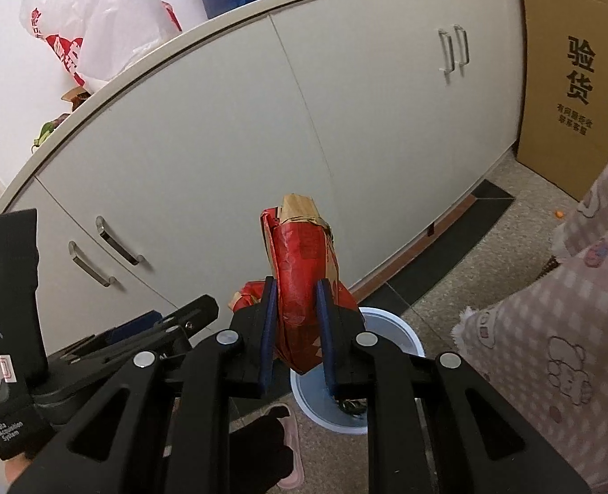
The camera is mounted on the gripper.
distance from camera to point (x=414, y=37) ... 0.37 metres.
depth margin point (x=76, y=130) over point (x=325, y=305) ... 0.13 metres.
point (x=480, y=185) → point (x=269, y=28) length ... 0.96 metres.
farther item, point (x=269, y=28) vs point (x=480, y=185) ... Point (x=480, y=185).
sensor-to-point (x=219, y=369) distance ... 0.07 metres.
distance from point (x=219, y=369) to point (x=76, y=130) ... 0.35 metres.
